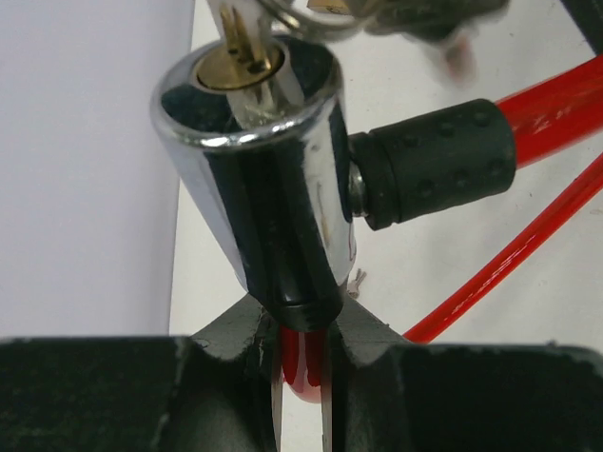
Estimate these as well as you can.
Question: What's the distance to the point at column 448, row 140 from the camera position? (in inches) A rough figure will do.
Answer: 3

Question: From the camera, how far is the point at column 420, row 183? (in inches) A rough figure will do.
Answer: 3

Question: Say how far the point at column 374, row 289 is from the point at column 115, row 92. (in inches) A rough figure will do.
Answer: 17

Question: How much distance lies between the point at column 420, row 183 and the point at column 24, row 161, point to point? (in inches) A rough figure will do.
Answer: 21

